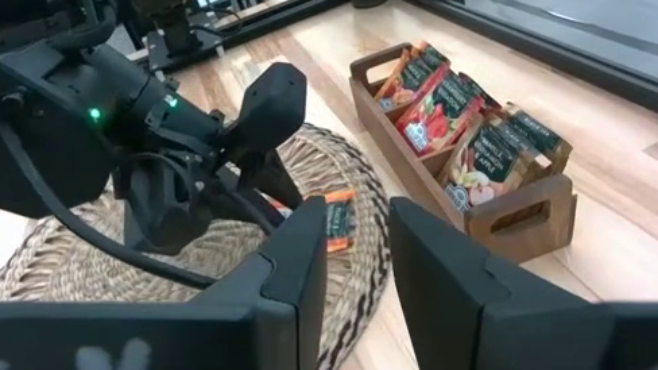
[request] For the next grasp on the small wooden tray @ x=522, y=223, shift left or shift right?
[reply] Right.
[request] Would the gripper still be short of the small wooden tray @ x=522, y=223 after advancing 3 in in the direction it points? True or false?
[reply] True.
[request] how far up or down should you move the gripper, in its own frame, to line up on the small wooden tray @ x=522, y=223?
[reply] Down 3.7 in.
